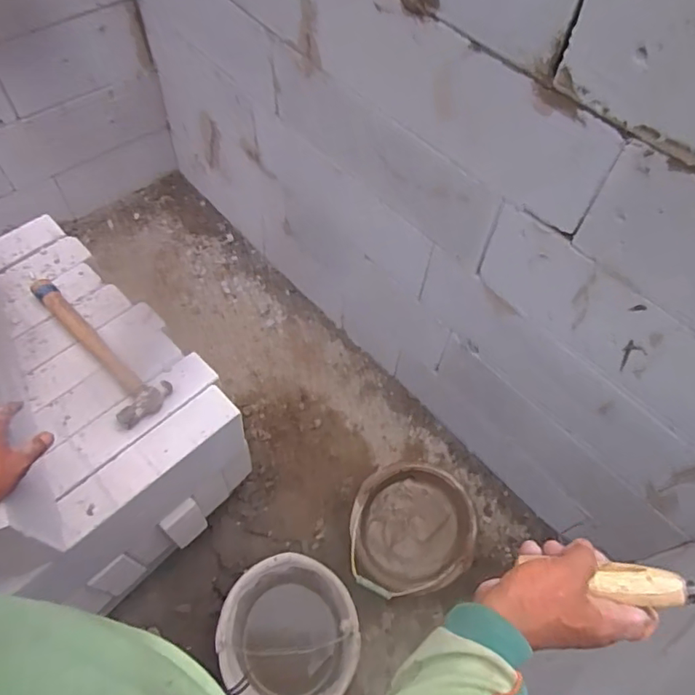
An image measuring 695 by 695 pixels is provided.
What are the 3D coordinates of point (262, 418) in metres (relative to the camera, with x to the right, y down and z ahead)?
(-0.235, 0.197, 1.464)

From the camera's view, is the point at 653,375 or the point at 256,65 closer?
the point at 653,375

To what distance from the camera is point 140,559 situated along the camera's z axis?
3.410ft

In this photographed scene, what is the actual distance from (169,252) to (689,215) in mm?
1467

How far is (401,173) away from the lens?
0.99 metres

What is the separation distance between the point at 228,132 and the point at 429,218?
690 mm

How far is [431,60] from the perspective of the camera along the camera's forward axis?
2.605 feet

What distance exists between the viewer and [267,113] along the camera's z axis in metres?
1.23

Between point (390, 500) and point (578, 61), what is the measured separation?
3.108ft

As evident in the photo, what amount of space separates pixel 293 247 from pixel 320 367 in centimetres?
36.3

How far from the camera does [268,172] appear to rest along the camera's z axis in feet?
4.58

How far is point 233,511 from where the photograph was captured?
1.32 m

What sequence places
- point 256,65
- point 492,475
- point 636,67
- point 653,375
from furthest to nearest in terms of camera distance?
point 492,475 > point 256,65 > point 653,375 > point 636,67

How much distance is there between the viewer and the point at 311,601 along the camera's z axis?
3.865ft

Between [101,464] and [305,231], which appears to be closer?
[101,464]

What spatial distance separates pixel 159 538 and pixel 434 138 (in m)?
0.89

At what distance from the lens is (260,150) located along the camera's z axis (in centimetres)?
134.5

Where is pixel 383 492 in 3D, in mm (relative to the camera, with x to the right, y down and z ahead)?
(85, 344, 1268)

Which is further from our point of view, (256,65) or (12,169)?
(12,169)

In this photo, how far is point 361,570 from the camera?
3.716ft

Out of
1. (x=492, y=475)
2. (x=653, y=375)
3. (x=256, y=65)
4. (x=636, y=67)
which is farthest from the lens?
(x=492, y=475)

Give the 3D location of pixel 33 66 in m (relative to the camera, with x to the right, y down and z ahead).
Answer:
(-0.781, -0.698, 1.323)

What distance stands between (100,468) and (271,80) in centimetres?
84.2
